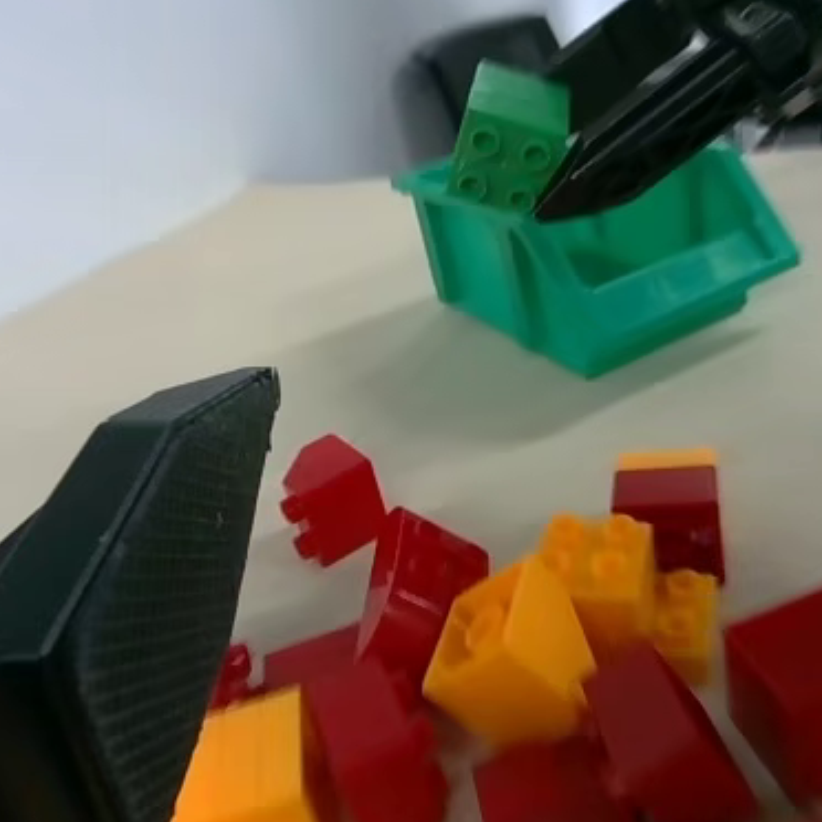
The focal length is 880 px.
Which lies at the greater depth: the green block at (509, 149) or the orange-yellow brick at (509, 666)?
The green block.
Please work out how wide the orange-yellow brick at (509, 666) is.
1.4in.
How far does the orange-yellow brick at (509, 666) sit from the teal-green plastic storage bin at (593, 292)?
8.2in.
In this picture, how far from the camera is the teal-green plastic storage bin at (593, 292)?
14.8in.
